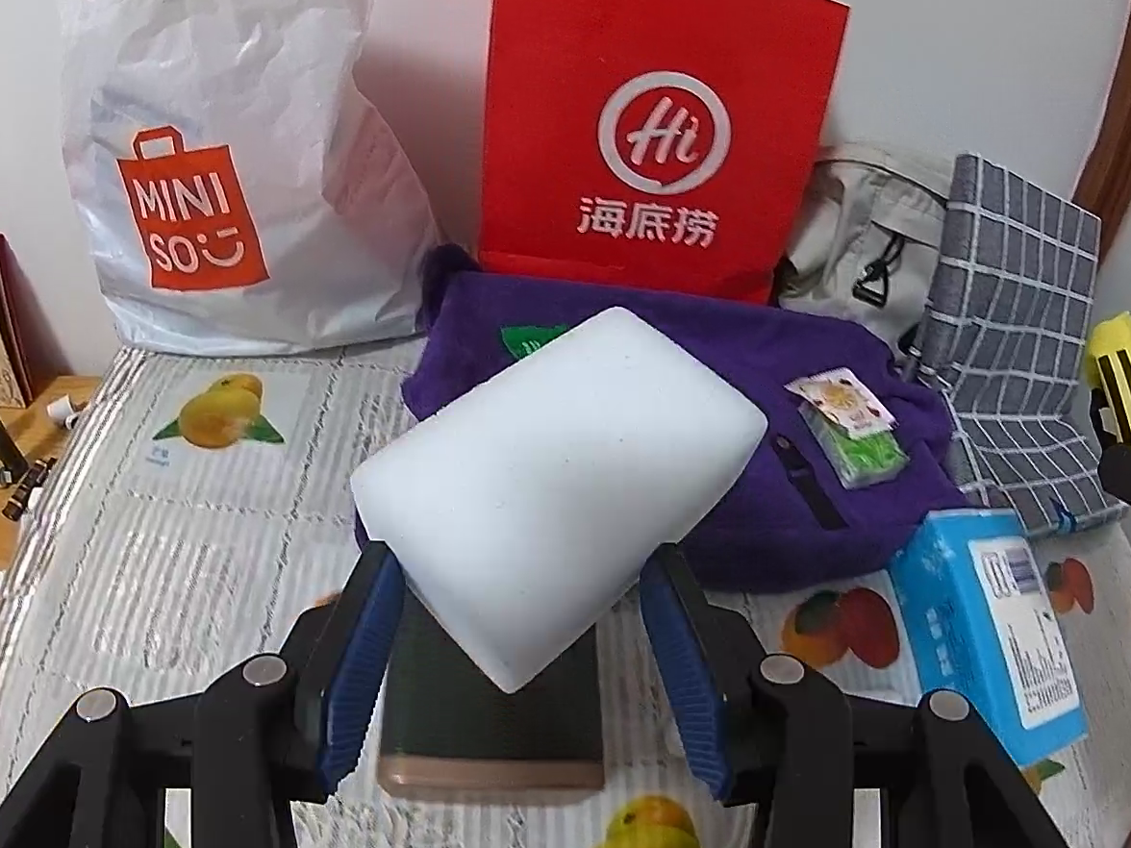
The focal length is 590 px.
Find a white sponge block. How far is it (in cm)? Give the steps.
Position in the image: (522, 509)
Edges: (480, 384), (641, 563)
Size in pixels = sqrt((641 - 480)**2 + (563 - 384)**2) = 241 px
Physical size ~ 5.0 cm
Depth = focal length * physical size / size in pixels = 590 * 5.0 / 241 = 12.2 cm
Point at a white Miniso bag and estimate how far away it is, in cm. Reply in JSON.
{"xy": [255, 213], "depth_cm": 27.8}
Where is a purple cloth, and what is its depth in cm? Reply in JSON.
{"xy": [763, 538], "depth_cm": 27.9}
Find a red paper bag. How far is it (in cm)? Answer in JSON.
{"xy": [656, 91], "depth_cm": 31.8}
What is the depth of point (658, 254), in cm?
40.1
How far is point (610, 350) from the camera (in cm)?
13.6
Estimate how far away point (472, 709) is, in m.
0.186
